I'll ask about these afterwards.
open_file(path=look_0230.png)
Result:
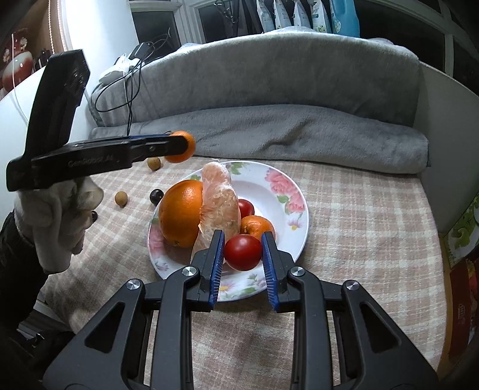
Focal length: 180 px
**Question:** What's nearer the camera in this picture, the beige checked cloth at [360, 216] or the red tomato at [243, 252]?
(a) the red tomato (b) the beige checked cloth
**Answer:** (a)

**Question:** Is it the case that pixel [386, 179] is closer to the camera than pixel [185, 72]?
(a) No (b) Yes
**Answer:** (b)

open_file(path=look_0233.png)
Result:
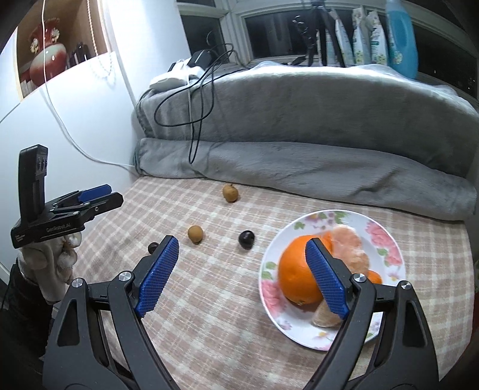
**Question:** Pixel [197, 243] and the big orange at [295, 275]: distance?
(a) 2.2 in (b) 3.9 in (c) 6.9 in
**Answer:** (c)

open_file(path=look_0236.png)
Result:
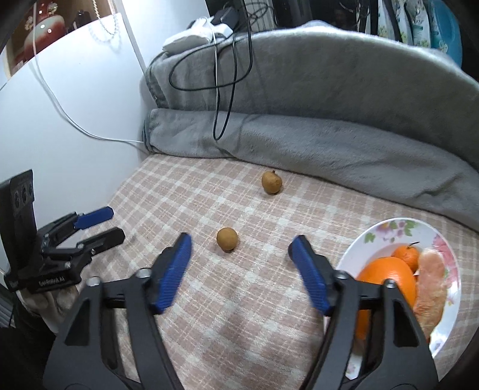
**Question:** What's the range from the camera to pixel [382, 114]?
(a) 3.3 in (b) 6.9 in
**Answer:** (b)

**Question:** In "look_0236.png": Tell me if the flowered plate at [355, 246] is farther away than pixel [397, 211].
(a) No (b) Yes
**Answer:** (a)

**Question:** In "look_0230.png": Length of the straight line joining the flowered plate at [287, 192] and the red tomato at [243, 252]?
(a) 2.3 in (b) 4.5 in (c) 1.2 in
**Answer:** (b)

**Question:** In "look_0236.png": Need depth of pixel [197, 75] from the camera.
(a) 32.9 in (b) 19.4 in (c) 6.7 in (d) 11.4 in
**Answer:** (d)

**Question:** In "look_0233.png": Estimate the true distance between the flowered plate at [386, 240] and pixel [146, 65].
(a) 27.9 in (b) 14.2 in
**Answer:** (a)

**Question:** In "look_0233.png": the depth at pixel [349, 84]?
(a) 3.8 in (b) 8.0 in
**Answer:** (b)

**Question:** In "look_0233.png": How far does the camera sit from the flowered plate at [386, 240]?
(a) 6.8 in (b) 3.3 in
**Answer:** (a)

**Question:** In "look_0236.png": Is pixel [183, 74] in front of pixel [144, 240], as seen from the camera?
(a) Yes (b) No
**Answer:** (b)

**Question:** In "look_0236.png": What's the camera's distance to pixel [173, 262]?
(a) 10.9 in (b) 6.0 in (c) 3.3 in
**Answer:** (c)

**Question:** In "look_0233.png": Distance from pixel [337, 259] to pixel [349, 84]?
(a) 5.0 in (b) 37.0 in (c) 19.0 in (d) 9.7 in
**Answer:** (d)

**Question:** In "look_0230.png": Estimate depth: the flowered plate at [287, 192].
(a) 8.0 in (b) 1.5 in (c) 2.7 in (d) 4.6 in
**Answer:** (a)

